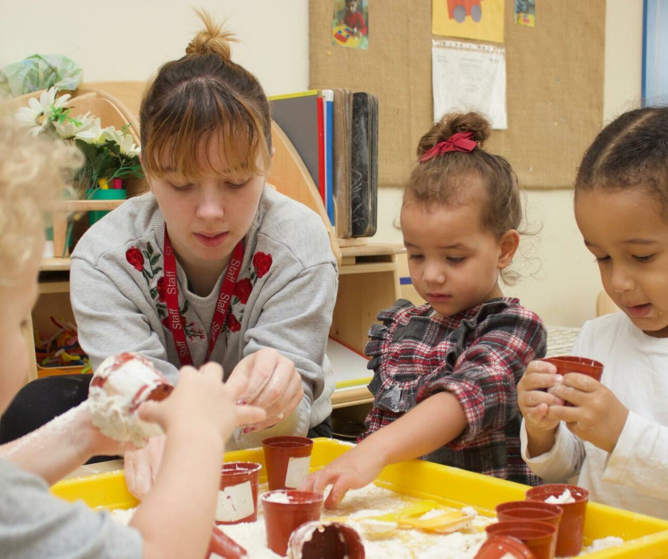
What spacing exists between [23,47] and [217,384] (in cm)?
184

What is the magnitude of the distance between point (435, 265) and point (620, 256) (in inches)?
13.7

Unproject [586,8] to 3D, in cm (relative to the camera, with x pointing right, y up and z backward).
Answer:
(117, 125, -368)

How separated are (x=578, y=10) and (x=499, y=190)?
8.67ft

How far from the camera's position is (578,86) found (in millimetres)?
3693

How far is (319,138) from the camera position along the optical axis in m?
2.13

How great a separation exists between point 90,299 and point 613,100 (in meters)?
3.26

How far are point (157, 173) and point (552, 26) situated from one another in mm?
2760

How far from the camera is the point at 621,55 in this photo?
12.9 feet

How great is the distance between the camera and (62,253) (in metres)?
1.77

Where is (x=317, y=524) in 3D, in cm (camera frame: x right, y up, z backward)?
(-2, -25, -80)

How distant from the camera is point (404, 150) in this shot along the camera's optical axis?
118 inches

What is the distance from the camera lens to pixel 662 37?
403 cm

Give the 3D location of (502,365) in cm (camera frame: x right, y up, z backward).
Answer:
(26, -13, -121)

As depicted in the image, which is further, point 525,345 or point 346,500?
point 525,345

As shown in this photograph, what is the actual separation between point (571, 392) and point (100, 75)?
180cm

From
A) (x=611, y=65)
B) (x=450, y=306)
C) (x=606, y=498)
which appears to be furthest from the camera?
(x=611, y=65)

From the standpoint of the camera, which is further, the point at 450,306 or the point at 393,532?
the point at 450,306

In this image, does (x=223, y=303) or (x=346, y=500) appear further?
(x=223, y=303)

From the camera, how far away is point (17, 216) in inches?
23.5

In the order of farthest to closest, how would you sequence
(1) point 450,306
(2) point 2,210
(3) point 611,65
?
(3) point 611,65
(1) point 450,306
(2) point 2,210

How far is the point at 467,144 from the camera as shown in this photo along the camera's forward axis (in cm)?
143

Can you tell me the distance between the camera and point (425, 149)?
155 centimetres
